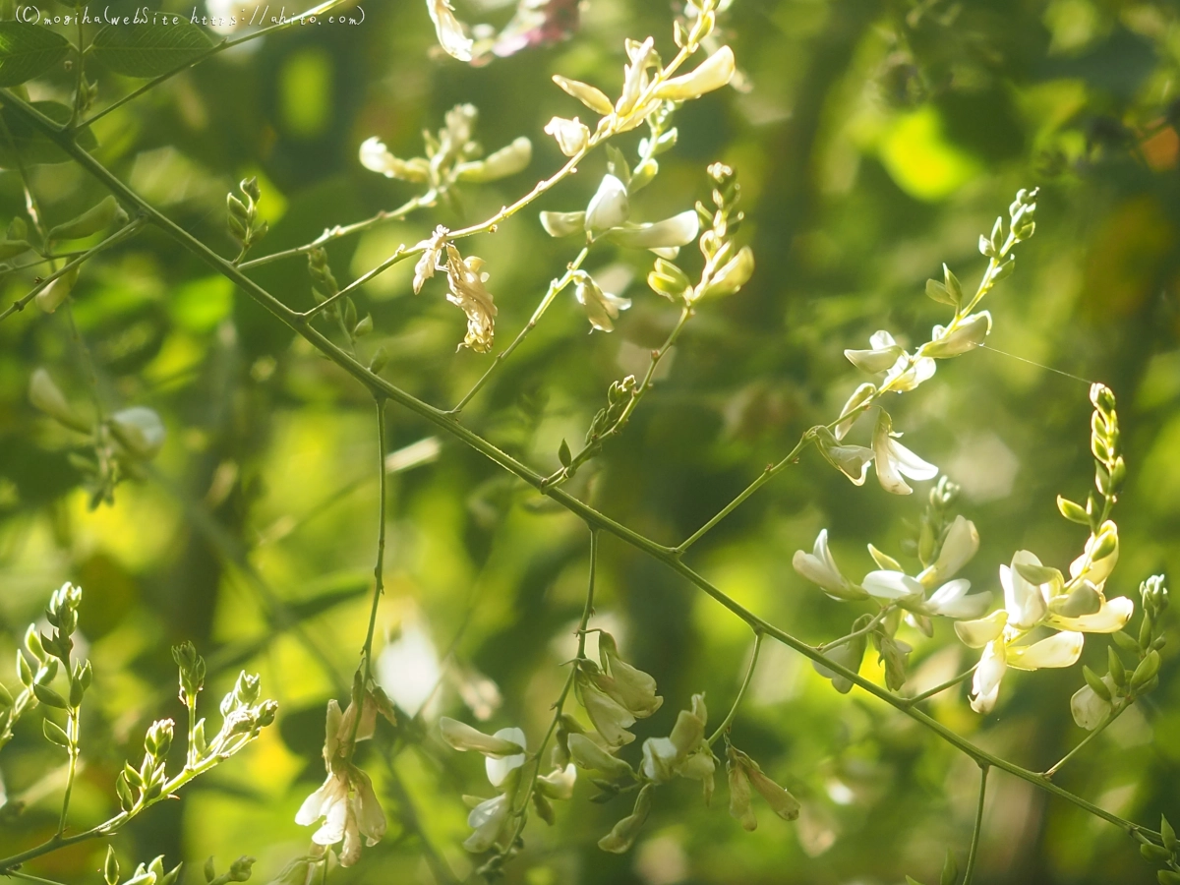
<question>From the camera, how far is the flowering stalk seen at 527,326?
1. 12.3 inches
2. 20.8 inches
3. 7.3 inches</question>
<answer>3</answer>
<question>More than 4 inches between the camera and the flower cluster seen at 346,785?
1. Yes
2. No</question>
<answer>1</answer>
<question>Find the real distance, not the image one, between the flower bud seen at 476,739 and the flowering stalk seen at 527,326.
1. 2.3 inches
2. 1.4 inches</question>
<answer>1</answer>
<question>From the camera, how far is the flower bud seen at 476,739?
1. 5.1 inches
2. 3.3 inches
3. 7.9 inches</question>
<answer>3</answer>
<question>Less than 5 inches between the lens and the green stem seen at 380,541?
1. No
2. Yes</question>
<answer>1</answer>
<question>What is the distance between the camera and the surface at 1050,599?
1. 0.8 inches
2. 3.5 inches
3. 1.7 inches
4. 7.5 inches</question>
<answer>4</answer>
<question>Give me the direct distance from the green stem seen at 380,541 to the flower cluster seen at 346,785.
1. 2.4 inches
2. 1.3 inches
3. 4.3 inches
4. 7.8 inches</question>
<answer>2</answer>
